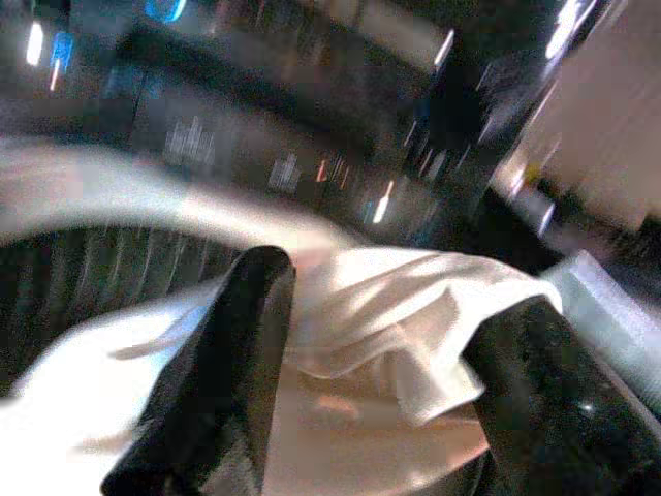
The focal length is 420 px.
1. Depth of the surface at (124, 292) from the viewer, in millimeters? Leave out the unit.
459
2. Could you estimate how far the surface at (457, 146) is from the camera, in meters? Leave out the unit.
0.369
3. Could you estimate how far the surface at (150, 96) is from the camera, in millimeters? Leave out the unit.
326
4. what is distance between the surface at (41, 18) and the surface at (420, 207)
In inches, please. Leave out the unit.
13.0
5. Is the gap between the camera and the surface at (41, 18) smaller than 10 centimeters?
No.
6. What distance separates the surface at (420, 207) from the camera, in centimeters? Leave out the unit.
40.5
